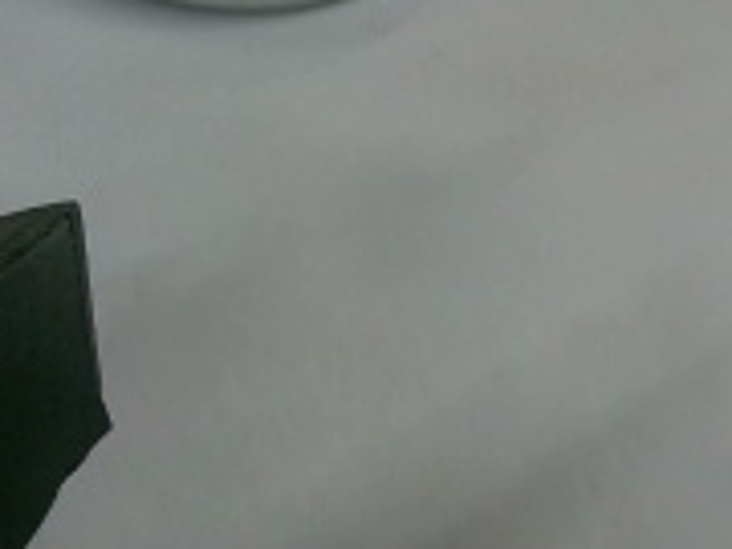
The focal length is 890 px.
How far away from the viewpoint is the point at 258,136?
0.593 feet

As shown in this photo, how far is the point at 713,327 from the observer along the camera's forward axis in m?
0.171

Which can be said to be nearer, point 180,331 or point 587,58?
point 180,331

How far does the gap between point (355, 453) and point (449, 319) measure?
0.100 ft

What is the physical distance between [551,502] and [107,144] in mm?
108

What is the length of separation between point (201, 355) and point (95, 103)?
0.059 m

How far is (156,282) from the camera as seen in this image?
0.543ft

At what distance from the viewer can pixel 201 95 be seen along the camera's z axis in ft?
0.604

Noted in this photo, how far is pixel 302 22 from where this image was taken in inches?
7.64

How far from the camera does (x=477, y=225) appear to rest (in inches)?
6.94

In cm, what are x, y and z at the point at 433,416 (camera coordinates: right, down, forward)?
(1.2, 2.5, 15.9)

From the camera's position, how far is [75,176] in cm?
17.3

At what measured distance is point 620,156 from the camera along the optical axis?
0.612ft

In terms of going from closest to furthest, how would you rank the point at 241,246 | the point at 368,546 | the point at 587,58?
the point at 368,546, the point at 241,246, the point at 587,58

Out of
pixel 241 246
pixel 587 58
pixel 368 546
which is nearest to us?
pixel 368 546

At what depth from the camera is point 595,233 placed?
0.583 feet

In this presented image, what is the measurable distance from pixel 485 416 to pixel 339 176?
0.183ft

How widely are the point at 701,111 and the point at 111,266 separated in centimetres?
13.1

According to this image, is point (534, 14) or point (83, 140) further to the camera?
point (534, 14)

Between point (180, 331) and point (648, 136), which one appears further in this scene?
point (648, 136)

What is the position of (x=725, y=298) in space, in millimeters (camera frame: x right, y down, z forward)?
(73, 5, 174)

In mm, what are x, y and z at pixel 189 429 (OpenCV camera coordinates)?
(-29, 26, 155)

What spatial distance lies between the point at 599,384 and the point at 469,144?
2.23 inches
